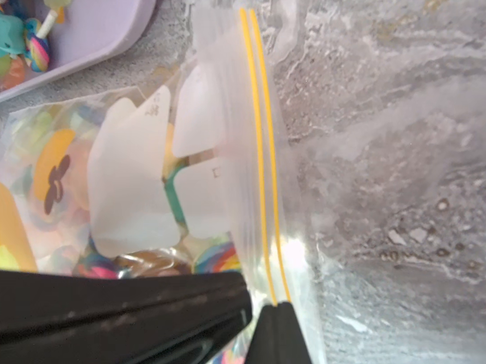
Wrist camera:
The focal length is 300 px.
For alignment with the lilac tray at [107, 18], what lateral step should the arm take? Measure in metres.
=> 0.081 m left to line up with the lilac tray at [107, 18].
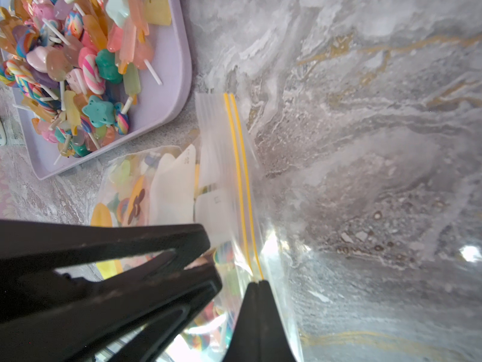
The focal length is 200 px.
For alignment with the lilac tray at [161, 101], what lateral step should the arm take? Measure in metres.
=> 0.074 m left to line up with the lilac tray at [161, 101].
